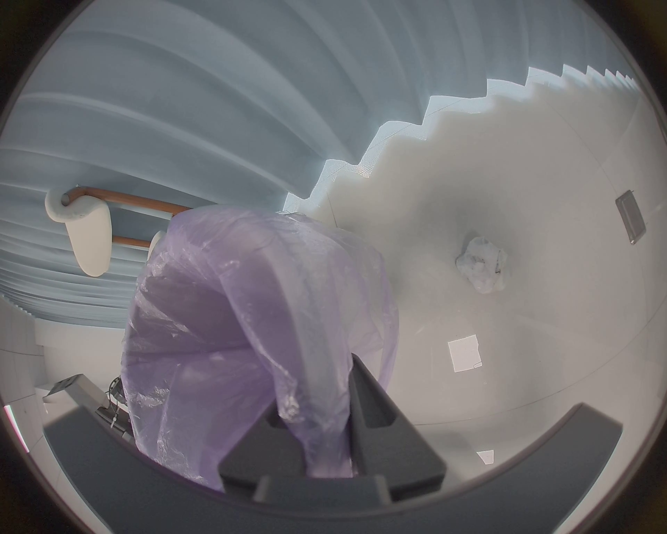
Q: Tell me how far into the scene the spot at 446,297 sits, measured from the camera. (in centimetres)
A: 36 centimetres.
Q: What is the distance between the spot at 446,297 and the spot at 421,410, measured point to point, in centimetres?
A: 29 centimetres.
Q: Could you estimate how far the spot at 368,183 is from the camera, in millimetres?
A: 513 millimetres.
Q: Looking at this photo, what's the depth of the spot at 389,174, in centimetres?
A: 48 centimetres.
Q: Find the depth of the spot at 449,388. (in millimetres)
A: 317 millimetres.
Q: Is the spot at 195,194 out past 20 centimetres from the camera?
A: Yes.
